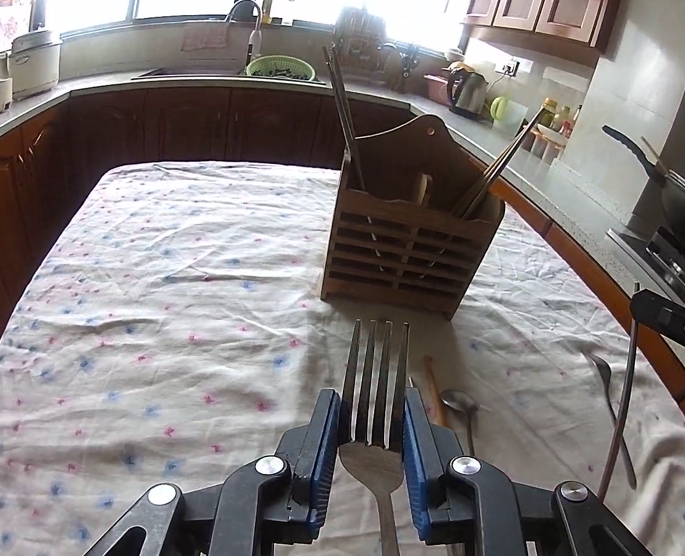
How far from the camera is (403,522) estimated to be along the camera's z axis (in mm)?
192

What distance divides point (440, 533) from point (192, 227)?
42.3cm

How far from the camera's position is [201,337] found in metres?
0.286

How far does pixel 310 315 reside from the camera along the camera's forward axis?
327 mm

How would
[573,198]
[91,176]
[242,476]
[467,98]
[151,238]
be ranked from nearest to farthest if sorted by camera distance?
[242,476] < [151,238] < [573,198] < [91,176] < [467,98]

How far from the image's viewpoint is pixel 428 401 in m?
0.277

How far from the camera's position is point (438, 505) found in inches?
2.59

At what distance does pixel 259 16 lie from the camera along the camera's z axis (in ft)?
4.545

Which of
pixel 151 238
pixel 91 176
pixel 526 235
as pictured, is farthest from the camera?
pixel 91 176

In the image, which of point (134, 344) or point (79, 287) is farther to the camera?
point (79, 287)

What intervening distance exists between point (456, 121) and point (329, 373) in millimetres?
1260

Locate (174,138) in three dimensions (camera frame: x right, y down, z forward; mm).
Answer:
(-679, -573, 1265)

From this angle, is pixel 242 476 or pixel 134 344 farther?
pixel 134 344

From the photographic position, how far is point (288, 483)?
7.4 cm

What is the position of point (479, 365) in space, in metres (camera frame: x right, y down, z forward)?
(0.132, 0.083, 0.322)

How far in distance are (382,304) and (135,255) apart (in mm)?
276

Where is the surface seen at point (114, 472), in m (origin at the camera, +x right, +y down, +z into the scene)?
(-0.154, 0.123, 0.176)

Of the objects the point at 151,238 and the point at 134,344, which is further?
the point at 151,238

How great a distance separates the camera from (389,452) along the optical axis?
0.106 meters

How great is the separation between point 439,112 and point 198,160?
100.7cm

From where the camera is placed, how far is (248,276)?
1.179ft

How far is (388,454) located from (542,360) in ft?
1.027

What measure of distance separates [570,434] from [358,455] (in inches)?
10.79
